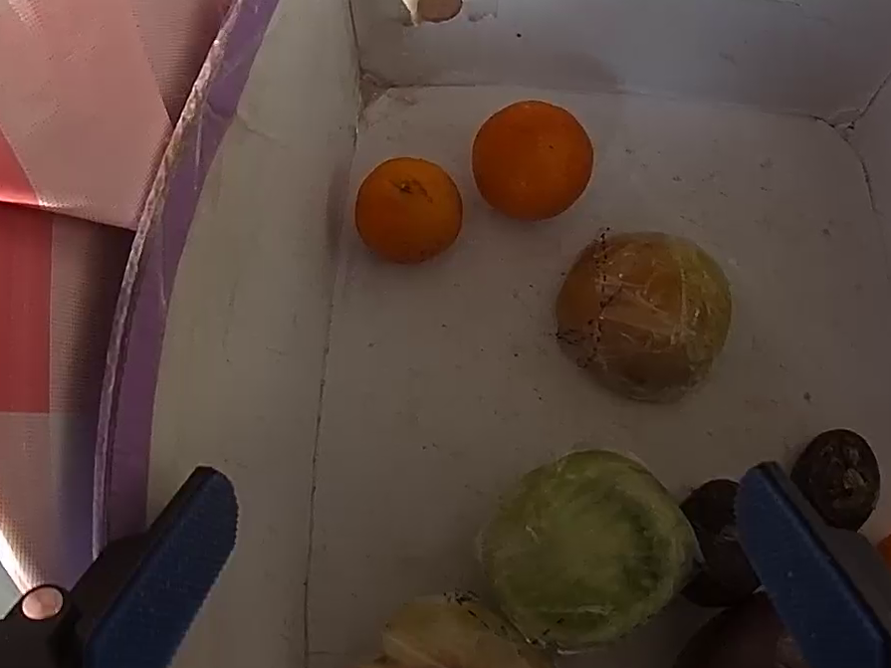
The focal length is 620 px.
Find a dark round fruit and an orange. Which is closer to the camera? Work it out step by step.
Dark round fruit: at (836, 471), depth: about 18.7 cm
Orange: at (532, 147), depth: about 21.2 cm
Compare the depths: 18.7 < 21.2
Closer: dark round fruit
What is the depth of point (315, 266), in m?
0.208
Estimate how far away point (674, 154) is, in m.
0.254
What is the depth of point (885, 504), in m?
0.202
